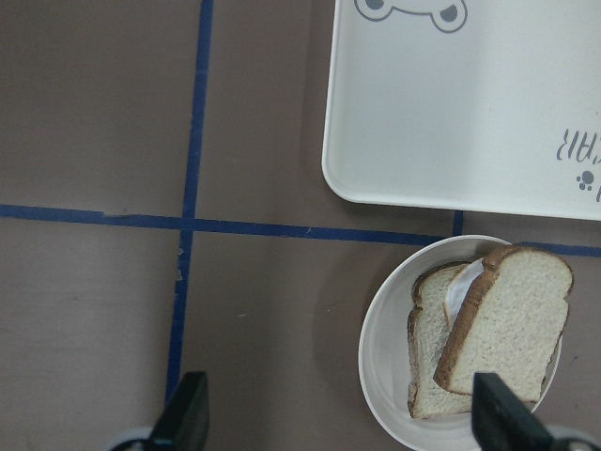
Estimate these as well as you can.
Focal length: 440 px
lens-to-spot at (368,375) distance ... 372 mm.
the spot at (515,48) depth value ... 396 mm.
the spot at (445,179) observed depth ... 391 mm.
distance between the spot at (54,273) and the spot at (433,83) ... 348 mm.
